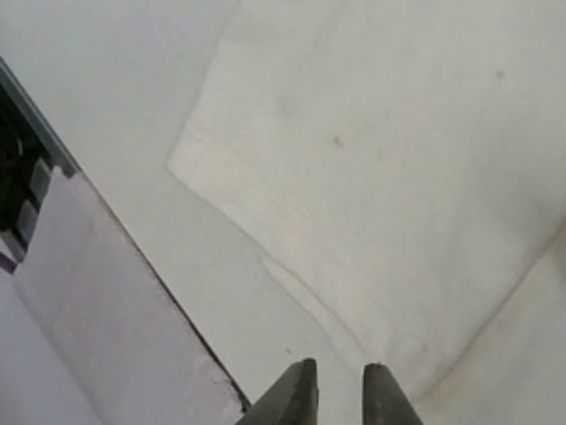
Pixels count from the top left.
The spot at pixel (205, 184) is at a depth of 12 in.
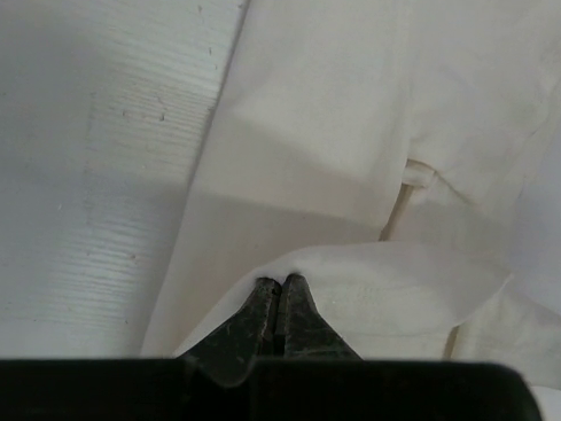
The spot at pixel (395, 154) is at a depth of 11 in.
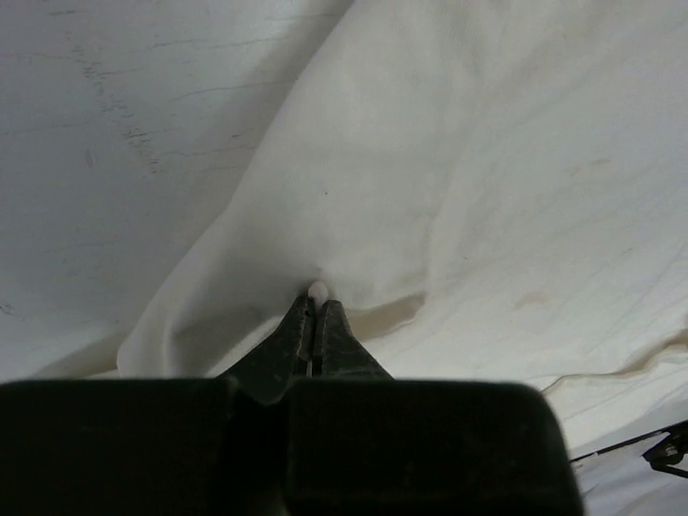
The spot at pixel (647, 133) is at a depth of 6 in.
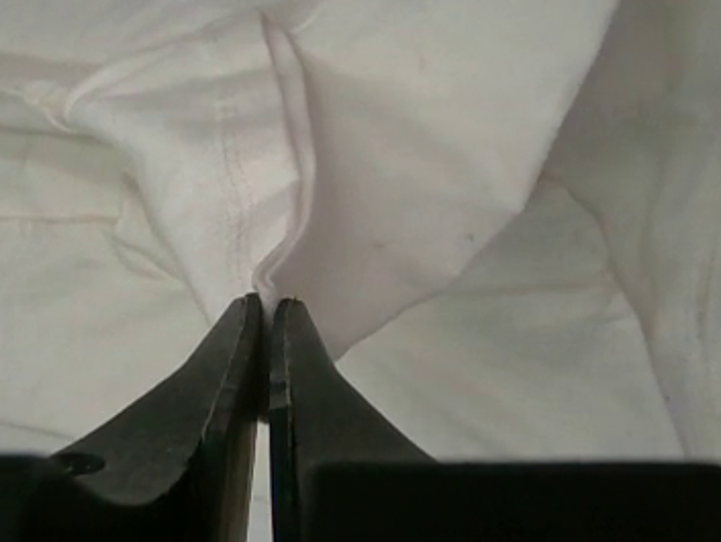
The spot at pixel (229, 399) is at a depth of 4 in.
